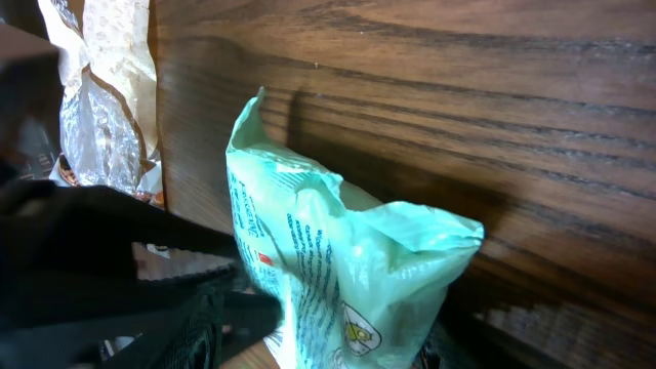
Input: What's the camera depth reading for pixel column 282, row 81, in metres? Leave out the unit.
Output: 0.114
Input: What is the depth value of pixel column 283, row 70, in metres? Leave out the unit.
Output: 0.111
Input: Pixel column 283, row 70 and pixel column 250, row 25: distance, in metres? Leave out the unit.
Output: 0.023
